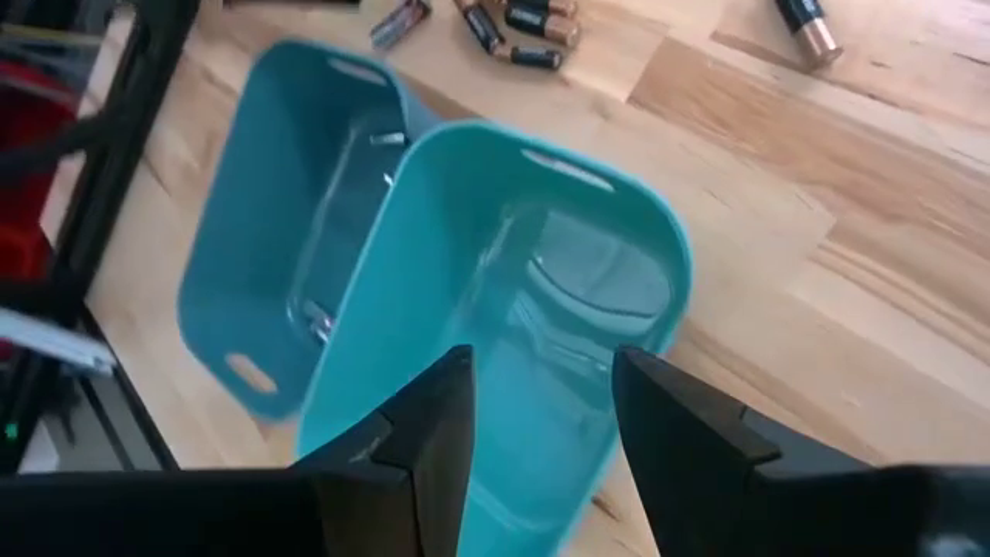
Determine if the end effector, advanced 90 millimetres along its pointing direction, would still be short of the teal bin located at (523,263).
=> yes
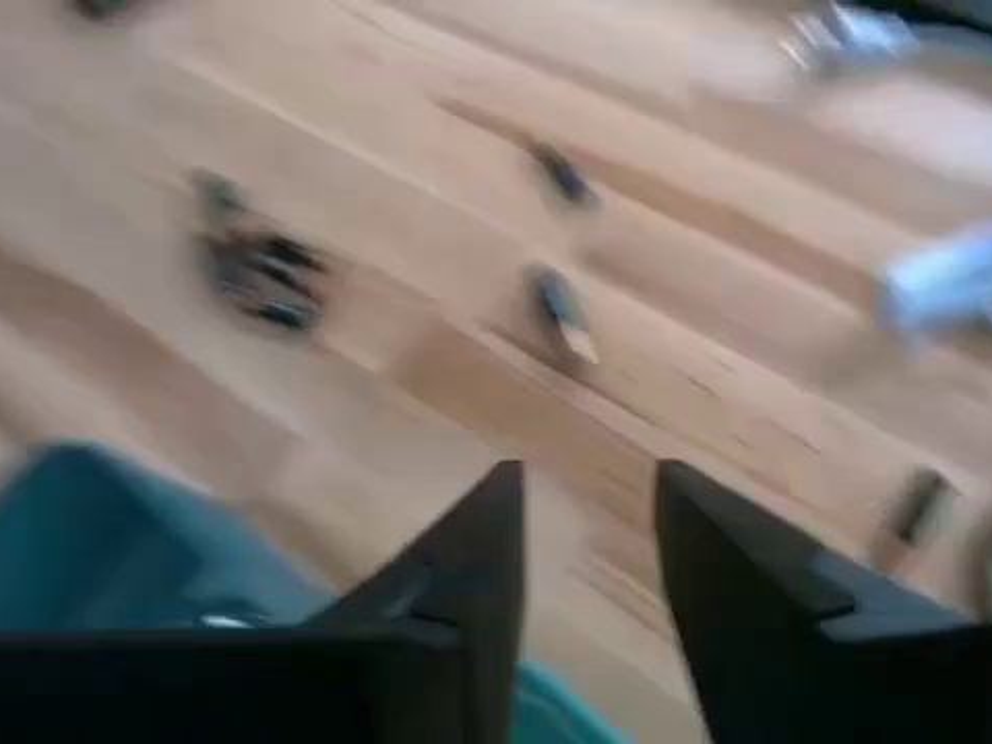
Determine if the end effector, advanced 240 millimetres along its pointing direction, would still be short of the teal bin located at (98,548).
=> no
